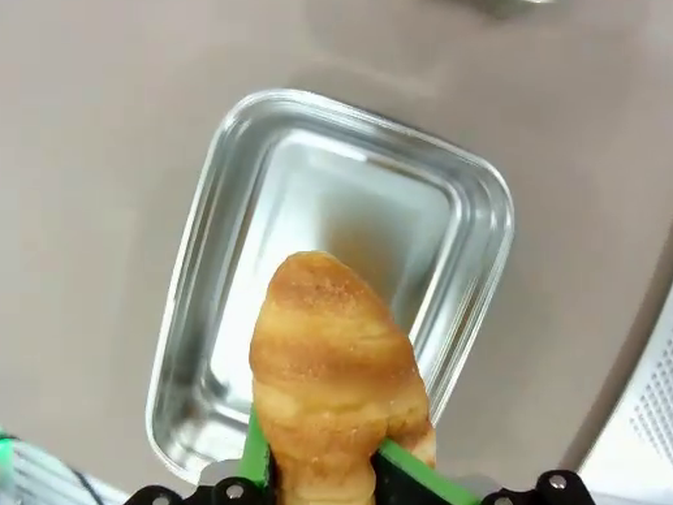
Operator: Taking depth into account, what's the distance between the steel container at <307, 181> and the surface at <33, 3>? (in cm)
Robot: roughly 21 cm
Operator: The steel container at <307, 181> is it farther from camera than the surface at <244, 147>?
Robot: yep
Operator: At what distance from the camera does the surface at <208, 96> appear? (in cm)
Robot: roughly 23 cm
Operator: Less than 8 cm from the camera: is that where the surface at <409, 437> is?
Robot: nope
